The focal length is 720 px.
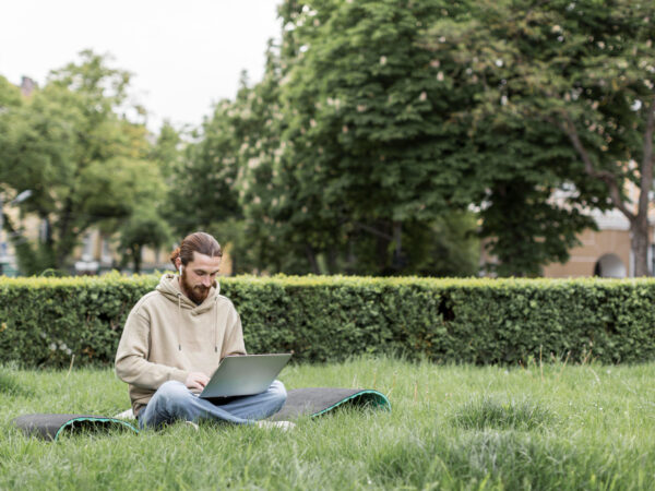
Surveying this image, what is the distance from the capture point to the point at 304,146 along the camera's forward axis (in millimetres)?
20422

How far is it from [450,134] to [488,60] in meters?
2.32

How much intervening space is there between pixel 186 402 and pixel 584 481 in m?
2.42

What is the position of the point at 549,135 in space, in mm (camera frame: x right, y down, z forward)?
(5138, -2538, 16594)

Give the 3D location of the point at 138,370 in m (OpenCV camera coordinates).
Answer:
(-1.24, 0.82, 4.69)

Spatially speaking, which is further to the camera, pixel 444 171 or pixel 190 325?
pixel 444 171

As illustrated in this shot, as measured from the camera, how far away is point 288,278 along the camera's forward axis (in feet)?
31.3

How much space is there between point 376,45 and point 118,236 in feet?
102

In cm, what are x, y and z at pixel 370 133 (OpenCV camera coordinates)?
(104, -269, 1727)

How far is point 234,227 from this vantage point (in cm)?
3981

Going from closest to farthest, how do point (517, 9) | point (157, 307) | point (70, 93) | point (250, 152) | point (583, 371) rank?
point (157, 307) < point (583, 371) < point (517, 9) < point (250, 152) < point (70, 93)

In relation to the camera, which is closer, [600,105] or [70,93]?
[600,105]

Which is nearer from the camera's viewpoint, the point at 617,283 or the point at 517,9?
the point at 617,283

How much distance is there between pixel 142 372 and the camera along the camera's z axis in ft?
15.4

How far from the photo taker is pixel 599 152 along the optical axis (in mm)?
17266

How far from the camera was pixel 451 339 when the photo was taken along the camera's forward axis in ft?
30.7

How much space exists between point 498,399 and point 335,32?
598 inches

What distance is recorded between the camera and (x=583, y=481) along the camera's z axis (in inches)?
126

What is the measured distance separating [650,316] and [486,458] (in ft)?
24.6

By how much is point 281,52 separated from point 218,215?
12551 mm

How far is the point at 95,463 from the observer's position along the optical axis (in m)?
3.63

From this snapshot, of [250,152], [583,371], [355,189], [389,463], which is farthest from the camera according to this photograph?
[250,152]

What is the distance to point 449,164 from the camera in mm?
17172
